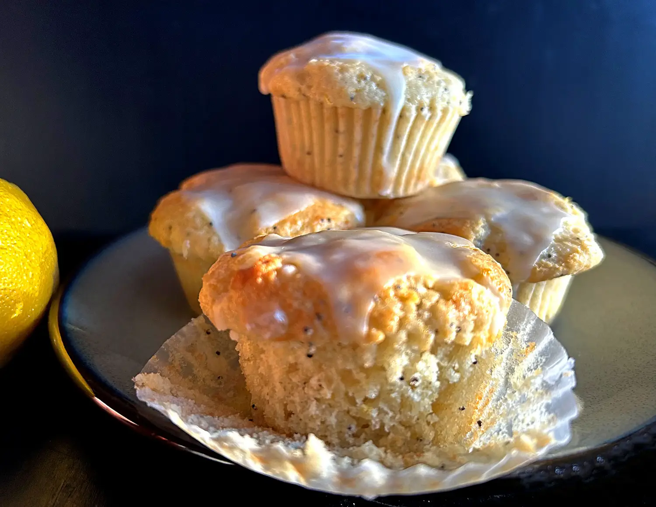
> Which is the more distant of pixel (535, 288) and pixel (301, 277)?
Pixel (535, 288).
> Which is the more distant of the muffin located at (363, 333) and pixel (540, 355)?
Pixel (540, 355).
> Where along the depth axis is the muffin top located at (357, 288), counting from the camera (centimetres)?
19.2 centimetres.
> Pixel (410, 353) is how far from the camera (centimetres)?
19.6 centimetres.
